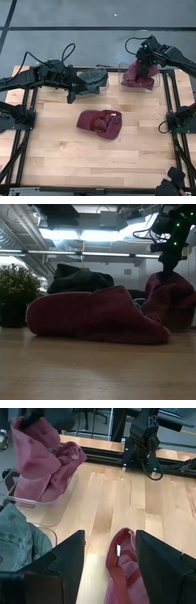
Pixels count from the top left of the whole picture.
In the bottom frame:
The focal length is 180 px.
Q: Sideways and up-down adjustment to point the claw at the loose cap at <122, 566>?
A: 0.053 metres right; 0.202 metres down
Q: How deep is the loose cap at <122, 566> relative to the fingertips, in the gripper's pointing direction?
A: about 0.229 metres
